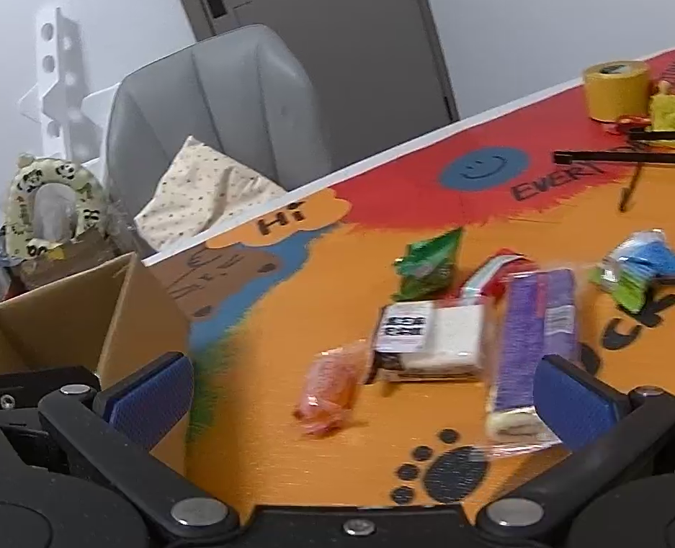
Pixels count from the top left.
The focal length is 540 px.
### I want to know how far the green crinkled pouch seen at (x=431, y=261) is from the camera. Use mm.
363 millimeters

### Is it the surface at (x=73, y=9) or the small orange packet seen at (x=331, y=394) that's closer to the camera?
the small orange packet seen at (x=331, y=394)

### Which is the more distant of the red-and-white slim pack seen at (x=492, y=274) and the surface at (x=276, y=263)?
the surface at (x=276, y=263)

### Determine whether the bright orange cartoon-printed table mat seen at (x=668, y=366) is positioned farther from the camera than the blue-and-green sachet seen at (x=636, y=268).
no

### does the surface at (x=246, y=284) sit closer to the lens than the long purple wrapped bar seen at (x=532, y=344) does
no

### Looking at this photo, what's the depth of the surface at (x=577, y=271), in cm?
35.5 centimeters

